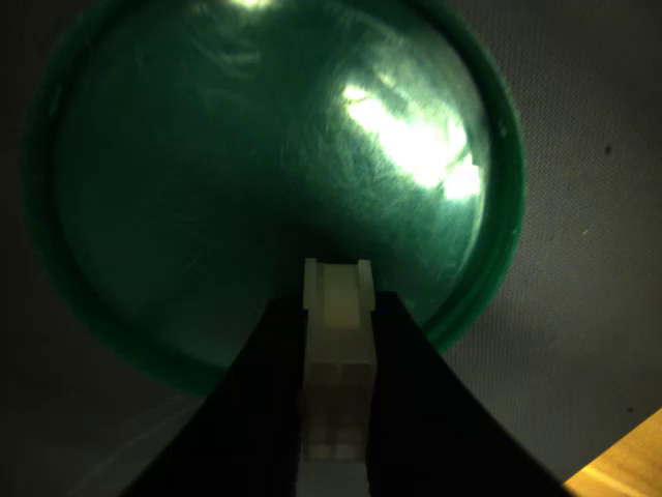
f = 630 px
Looking at this photo, what's the depth of the green lid at 208,176? Round it.
0.13 metres
Need depth of pixel 119,187 from the camera. Round it.
0.13 metres
Please tell me the depth of pixel 457,182 as seen from the camera. Round it.
0.13 metres
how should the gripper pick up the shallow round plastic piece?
Pinch it gently by the rim
Can you tell how far pixel 381,264 is from the camera? Round it.
0.14 metres
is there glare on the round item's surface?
Yes, bright glare on the right
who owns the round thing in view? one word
Unknown
